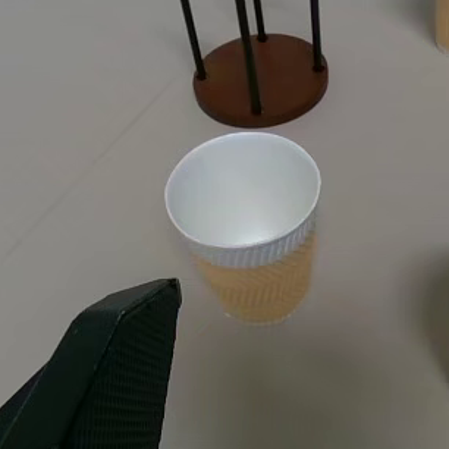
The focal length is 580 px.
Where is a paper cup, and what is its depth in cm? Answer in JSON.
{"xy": [241, 195], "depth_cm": 28.8}
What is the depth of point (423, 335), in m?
0.29
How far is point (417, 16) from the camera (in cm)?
45.1
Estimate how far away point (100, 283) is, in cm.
33.0
